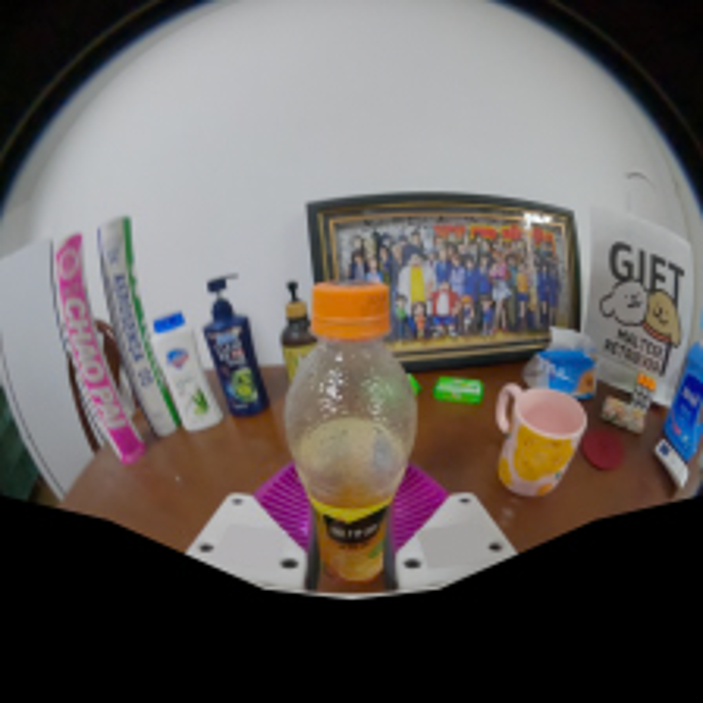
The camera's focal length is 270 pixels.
Can you estimate how far pixel 566,233 is from the tabletop at 189,497? Give it in meters. Answer: About 0.888 metres.
I'd like the distance from the camera to pixel 142,453. Give it in meters. Answer: 0.366 metres or so.
0.3 metres: is pixel 538,334 farther than that from the camera? Reply YES or NO. Answer: YES
Depth estimate for pixel 566,233, please. Give it in meters. Answer: 0.449 metres from the camera.
Give the depth of pixel 249,152 relative to the camera. Give it in meters. Answer: 0.476 metres.
does the camera sit more than 0.2 metres from the tabletop at 189,497
Reply YES or NO. Answer: YES
Which is the more distant of the pink mug at 538,440 and pixel 186,296? Answer: It would be pixel 186,296.
distance pixel 569,255 and the pink mug at 538,440
Give it in meters. Answer: 0.524 metres
